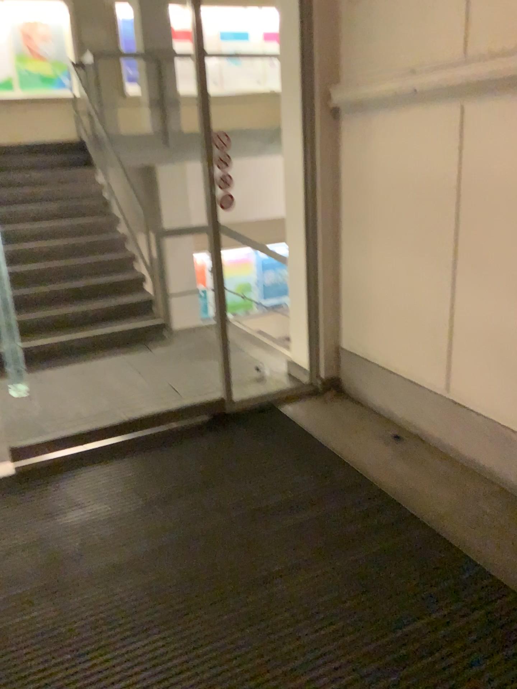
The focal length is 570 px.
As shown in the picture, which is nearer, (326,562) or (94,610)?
(94,610)

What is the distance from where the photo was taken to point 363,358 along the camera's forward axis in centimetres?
353

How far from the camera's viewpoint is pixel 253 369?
13.7ft

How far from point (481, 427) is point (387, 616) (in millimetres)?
1115

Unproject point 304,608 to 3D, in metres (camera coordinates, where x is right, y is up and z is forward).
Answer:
(0.16, -0.95, 2.01)

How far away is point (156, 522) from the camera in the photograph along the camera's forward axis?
2.57m

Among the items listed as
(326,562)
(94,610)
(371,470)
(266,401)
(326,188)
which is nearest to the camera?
(94,610)

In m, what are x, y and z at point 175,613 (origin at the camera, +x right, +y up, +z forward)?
(-0.29, -0.99, 2.04)

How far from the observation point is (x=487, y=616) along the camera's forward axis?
1928mm

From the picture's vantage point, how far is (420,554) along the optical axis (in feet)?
7.38

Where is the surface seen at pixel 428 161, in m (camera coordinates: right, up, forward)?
(0.81, 0.83, 2.70)

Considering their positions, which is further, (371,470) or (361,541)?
(371,470)

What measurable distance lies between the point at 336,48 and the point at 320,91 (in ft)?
0.76

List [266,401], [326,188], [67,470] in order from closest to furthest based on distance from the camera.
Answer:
[67,470] → [326,188] → [266,401]

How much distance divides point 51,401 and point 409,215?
8.42 feet

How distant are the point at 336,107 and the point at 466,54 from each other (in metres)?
1.01

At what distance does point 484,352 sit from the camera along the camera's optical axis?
2609 millimetres

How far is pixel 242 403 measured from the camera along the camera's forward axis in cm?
369

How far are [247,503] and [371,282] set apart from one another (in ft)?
4.74

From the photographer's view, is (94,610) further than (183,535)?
No

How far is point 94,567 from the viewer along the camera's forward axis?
231 cm

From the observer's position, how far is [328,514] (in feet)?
8.34

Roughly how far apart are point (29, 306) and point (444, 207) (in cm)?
364
